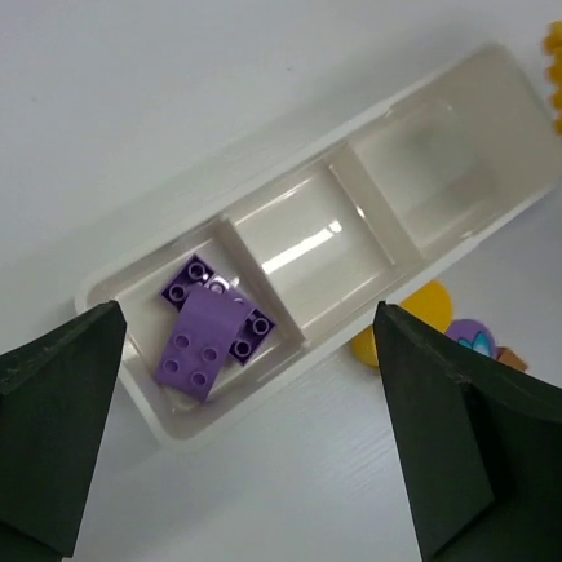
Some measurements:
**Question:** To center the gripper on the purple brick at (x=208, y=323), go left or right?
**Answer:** Left, I think.

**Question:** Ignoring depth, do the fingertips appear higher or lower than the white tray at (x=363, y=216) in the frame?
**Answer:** In the frame, the fingertips appear lower than the white tray at (x=363, y=216).

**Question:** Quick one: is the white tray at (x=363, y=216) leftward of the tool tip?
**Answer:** No

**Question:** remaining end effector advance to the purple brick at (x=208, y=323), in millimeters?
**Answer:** The purple brick at (x=208, y=323) is 59 mm ahead.

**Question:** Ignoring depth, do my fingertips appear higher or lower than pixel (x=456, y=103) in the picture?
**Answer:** The fingertips are lower in the picture.

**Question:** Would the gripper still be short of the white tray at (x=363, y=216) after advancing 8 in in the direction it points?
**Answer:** No

